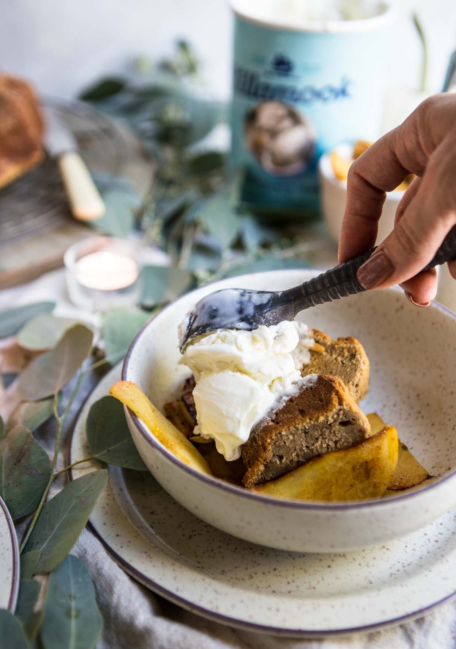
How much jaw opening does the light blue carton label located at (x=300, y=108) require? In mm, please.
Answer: about 117 mm
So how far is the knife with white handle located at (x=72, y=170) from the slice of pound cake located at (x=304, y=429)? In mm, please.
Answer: about 345 mm
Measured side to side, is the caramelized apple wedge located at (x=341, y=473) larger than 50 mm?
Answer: nope
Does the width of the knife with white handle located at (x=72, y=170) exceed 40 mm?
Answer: nope
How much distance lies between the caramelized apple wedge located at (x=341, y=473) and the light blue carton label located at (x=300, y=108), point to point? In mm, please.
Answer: about 322 mm
